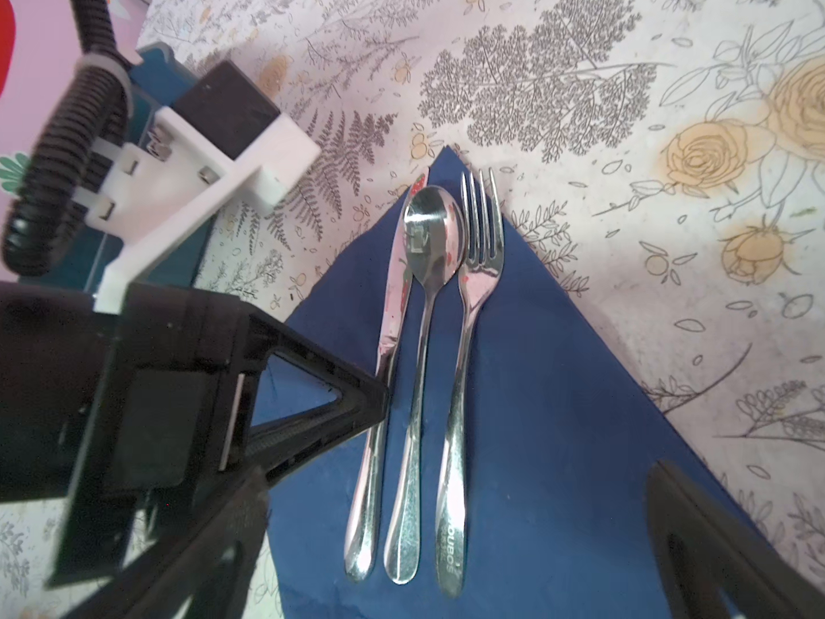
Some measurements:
Input: Which direction, right or left, would a robot push the knife at (361, 536) to get it to the napkin at (568, 433)?
Output: right
Input: To get to the napkin at (568, 433), does the knife at (361, 536) need to travel up or down in the frame?
Output: up
